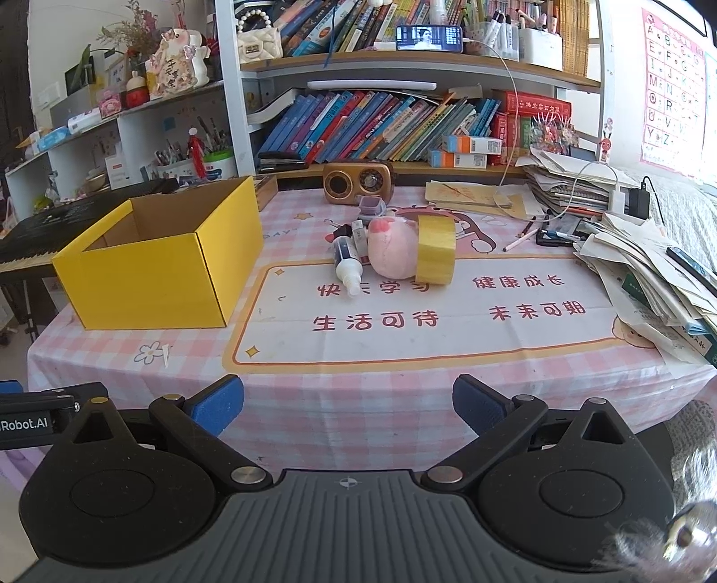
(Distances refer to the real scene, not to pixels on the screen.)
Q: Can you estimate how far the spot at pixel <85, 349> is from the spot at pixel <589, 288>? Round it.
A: 68 cm.
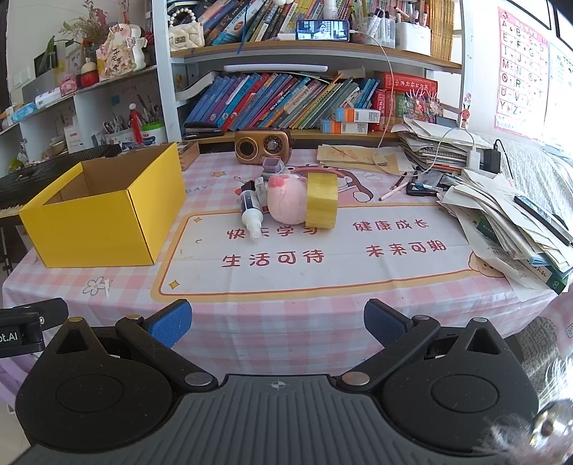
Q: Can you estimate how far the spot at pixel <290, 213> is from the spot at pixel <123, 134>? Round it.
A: 83 cm.
